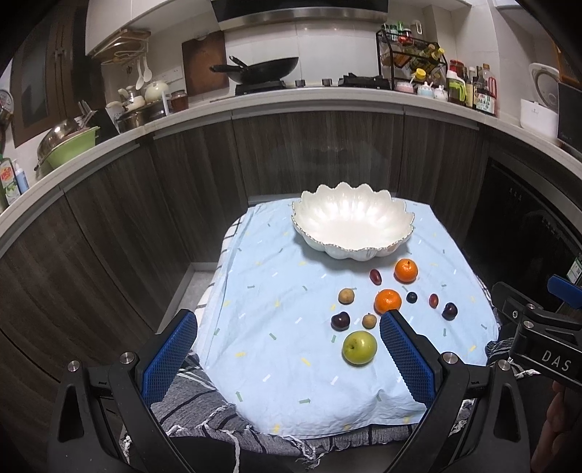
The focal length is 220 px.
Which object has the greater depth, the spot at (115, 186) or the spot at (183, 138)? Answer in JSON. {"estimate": "spot at (183, 138)"}
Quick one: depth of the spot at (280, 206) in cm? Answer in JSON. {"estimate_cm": 65.1}
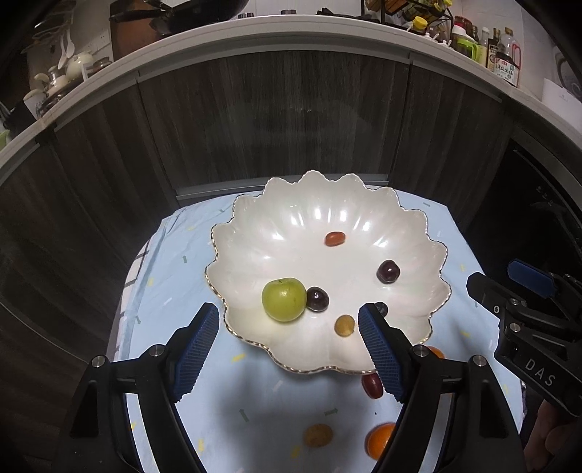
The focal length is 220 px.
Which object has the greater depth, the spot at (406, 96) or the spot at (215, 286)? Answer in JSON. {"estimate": "spot at (406, 96)"}
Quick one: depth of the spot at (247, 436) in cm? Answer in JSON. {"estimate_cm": 16.2}
